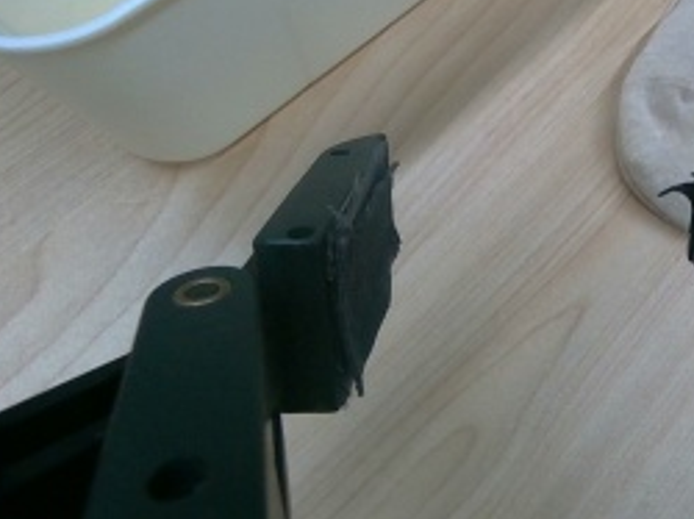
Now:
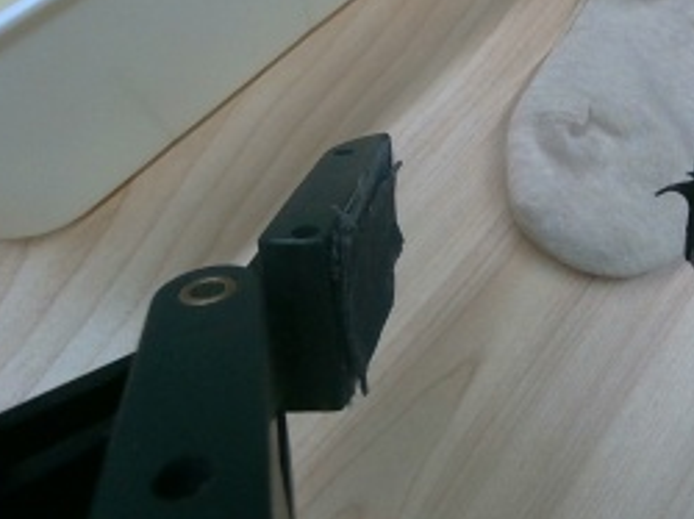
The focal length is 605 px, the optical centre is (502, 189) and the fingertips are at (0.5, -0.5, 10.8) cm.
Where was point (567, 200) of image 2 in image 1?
[675, 160]
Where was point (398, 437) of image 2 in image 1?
[510, 368]
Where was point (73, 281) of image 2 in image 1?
[217, 206]
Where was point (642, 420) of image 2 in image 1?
out of view
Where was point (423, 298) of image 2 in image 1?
[535, 243]
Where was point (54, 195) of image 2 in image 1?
[204, 126]
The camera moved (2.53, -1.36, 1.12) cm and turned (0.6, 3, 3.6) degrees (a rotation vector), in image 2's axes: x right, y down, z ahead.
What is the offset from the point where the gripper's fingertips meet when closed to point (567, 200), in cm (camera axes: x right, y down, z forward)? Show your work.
Match in image 1: (675, 160)
Lens distortion: small
With the camera's turn undone = (675, 160) rotated by (-0.6, -3, -3.6) degrees = (639, 157)
Parallax in x = 639 - 567 = 72 px
Pixels from centre = 639 - 502 = 137 px
Depth = (focal length × move right - pixels from centre × move ahead) / parallax = (605 × 2.53 - 137 × 1.12) / 72 = (1530.65 - 153.44) / 72 = 1377.21 / 72 = 19.1 cm
Right of the camera = (x - centre x) × depth / focal length = (567 - 502) × 19.1 / 605 = 2.1 cm
Down from the camera = (y - centre y) × depth / focal length = (200 - 189) × 19.1 / 605 = 0.3 cm
From the fingertips = (right, down, depth) - fingertips = (2.1, 0.3, 19.1) - (0.5, -0.5, 10.8) = (1.6, 0.8, 8.3) cm
Would the fingertips close on that exact spot? no
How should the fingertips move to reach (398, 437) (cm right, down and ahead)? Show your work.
Match in image 1: (510, 368)
Lens distortion: small
With the camera's turn undone = (510, 368) rotated by (-0.6, -3, -3.6) degrees = (490, 375)
Parallax in x = 490 - 398 = 92 px
Pixels from centre = 490 - 502 = -12 px
Depth = (focal length × move right - pixels from centre × move ahead) / parallax = (605 × 2.53 - (-12) × 1.12) / 92 = (1530.65 - (-13.44)) / 92 = 1544.09 / 92 = 16.8 cm
Right of the camera = (x - centre x) × depth / focal length = (398 - 502) × 16.8 / 605 = -2.9 cm
Down from the camera = (y - centre y) × depth / focal length = (437 - 189) × 16.8 / 605 = 6.9 cm
From the fingertips = (right, down, depth) - fingertips = (-2.9, 6.9, 16.8) - (0.5, -0.5, 10.8) = (-3.4, 7.4, 6.0) cm
Would the fingertips close on that exact spot? no
